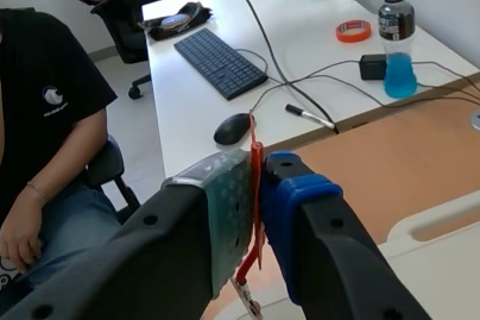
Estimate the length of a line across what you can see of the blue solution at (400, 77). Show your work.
Real span ~ 9.4 cm
Edges: (400, 52), (400, 98)
Span in the image = 98 - 52 = 46 px
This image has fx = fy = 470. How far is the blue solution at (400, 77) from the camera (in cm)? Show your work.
Distance = focal length * real span / span in the image = 470 * 9.4 / 46 = 96.0 cm
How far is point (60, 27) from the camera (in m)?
1.057
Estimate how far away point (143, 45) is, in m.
2.419
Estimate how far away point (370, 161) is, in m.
0.856
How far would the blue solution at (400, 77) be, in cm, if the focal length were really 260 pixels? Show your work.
Distance = focal length * real span / span in the image = 260 * 9.4 / 46 = 53.1 cm
